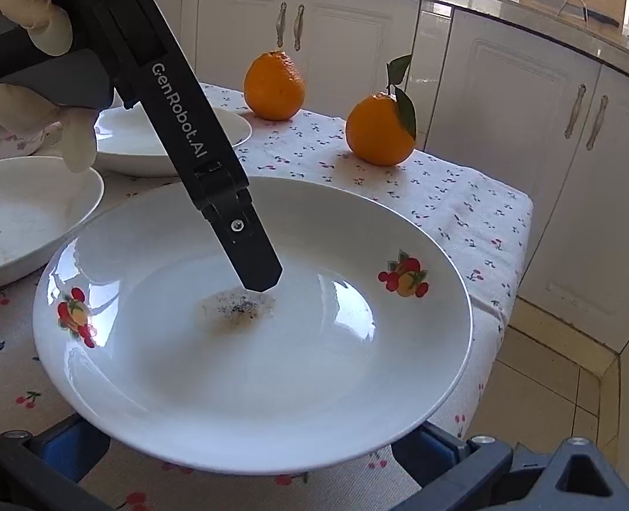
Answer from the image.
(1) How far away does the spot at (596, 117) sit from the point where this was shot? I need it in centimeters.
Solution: 84.3 centimeters
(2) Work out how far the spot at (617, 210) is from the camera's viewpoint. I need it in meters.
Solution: 0.896 meters
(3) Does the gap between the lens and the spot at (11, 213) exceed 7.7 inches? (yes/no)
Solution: yes
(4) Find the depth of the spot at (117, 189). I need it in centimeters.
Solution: 34.5 centimeters
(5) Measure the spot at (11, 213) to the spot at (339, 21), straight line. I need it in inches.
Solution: 41.7 inches
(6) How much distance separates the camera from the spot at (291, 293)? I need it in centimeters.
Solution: 18.3 centimeters
